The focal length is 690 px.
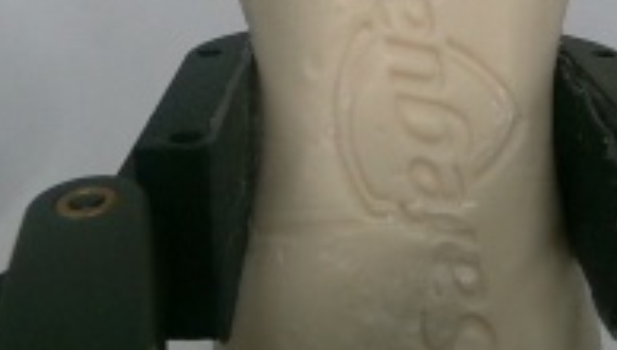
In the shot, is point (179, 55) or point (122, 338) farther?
point (179, 55)

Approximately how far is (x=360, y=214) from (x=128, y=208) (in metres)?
0.03

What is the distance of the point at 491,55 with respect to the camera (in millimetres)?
77

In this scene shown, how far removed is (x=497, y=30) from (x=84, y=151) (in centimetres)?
14.8

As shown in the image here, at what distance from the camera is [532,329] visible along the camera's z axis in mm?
78

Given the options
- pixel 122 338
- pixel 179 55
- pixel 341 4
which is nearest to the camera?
pixel 122 338

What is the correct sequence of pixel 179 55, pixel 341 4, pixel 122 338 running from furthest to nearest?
pixel 179 55 → pixel 341 4 → pixel 122 338

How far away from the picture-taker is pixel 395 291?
3.05 inches

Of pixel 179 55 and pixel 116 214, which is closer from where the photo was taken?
pixel 116 214

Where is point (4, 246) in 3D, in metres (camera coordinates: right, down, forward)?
(-0.082, 0.019, 0.195)

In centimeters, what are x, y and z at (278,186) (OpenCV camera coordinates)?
(-0.3, 0.1, 8.3)

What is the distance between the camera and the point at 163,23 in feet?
0.66

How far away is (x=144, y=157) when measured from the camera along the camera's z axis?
72mm

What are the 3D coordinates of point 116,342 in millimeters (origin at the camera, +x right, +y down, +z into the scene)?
(-15, 13, 56)

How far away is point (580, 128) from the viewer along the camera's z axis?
8.0cm

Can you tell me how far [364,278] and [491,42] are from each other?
0.099 feet

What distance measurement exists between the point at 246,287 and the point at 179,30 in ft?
0.44

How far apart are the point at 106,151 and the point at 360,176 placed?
0.14 m

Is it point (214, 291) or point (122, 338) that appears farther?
point (214, 291)

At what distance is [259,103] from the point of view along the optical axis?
0.09 m

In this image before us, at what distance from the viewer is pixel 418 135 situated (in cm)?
7.7

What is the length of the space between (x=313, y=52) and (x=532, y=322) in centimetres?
3.9

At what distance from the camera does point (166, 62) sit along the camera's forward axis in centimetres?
20.1
